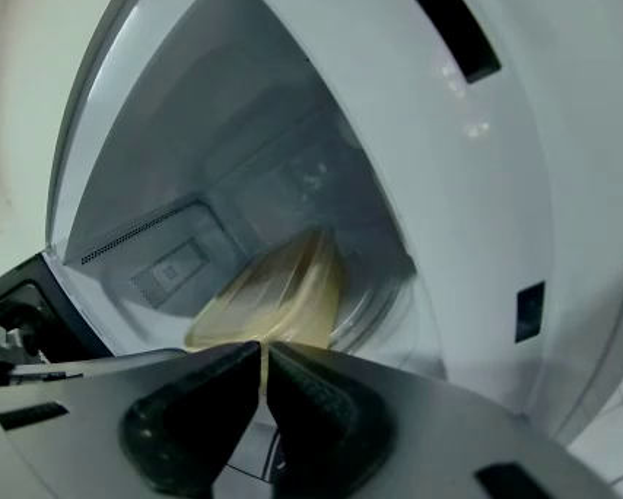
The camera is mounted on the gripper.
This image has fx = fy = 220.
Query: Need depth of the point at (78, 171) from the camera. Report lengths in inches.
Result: 2.8 in.
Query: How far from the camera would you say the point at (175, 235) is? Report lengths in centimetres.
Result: 30.7 cm.
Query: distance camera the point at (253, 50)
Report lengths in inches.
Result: 2.8 in.
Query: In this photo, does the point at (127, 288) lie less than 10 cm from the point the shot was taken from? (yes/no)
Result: No.
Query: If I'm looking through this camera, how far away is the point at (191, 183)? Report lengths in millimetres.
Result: 266 mm.
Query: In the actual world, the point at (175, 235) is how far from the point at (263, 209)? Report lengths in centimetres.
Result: 15.3 cm.
